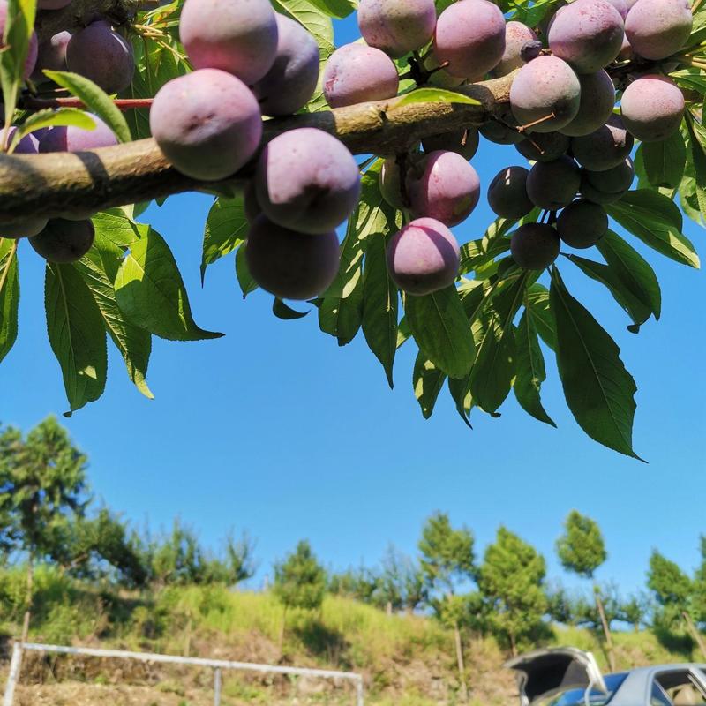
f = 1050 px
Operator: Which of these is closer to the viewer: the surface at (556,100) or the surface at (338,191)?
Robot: The surface at (338,191) is nearer the lens.
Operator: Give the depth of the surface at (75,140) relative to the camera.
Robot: Approximately 47.3 cm.
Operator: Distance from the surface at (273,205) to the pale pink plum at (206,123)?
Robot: Estimated: 4.2 cm.
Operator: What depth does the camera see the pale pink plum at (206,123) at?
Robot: Estimated at 42.2 cm.
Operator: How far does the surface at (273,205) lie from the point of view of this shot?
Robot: About 43.2 cm.
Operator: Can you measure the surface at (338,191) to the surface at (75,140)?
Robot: That's roughly 12.9 cm.
